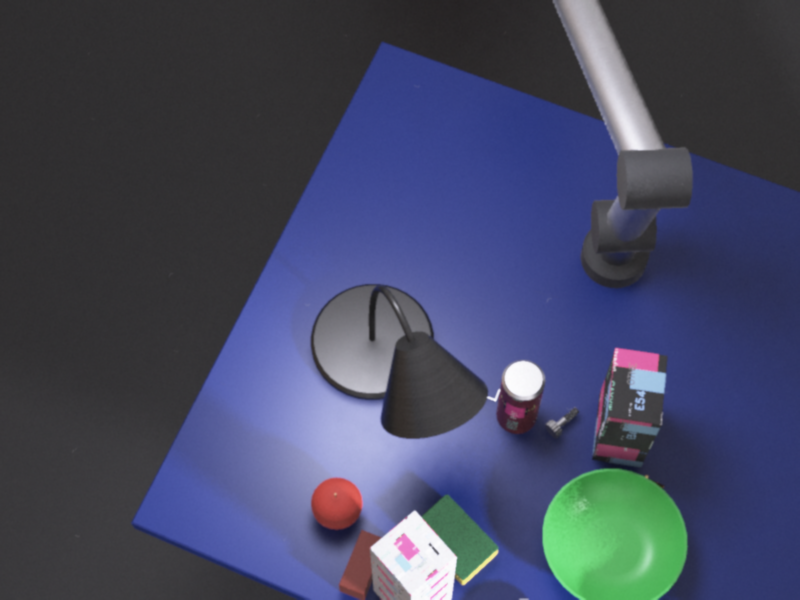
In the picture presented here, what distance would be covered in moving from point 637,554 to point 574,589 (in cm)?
10.3

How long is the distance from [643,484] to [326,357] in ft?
1.444

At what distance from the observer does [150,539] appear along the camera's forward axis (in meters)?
2.450

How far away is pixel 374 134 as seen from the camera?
206.2cm

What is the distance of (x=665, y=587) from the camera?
1752mm

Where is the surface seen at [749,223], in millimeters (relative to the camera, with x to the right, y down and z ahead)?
(484, -106, 2001)

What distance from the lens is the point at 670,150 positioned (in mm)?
1650

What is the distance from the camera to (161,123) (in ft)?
9.141

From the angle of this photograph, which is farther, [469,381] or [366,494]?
[366,494]

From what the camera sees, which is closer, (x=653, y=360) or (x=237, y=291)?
(x=653, y=360)

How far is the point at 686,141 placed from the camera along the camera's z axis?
276.4 cm

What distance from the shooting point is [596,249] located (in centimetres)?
188.1

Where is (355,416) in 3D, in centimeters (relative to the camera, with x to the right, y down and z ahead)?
(-5.8, 15.2, 188.7)

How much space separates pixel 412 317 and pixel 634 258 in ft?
1.013

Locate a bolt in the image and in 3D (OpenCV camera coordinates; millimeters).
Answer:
(557, 425), at (202, 161, 1856)

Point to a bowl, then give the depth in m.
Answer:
(614, 537), 1.815 m

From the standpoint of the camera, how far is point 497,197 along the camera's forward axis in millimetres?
2019

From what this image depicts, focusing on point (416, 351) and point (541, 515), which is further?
point (541, 515)

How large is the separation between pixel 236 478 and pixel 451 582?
0.327 metres
